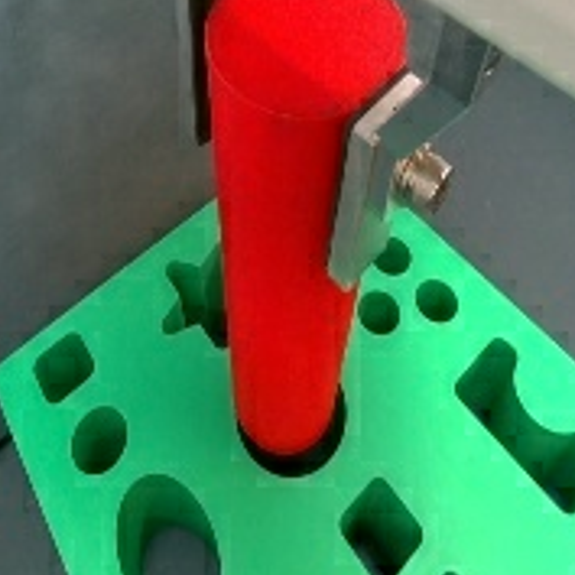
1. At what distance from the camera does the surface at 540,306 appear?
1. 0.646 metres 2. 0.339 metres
2
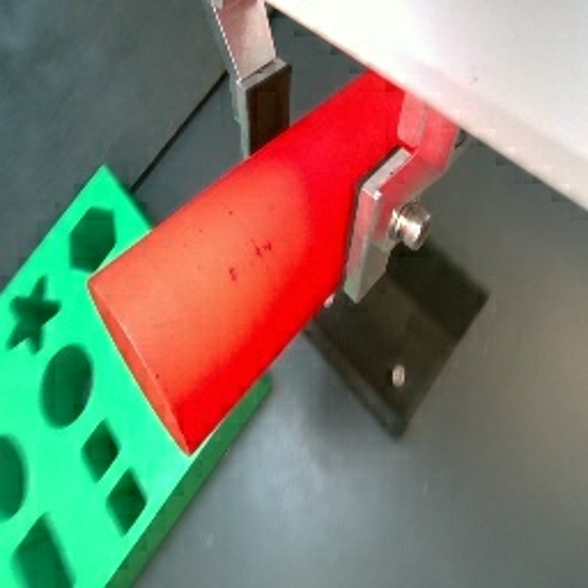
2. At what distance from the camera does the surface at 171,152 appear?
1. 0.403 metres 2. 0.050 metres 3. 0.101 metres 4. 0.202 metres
1
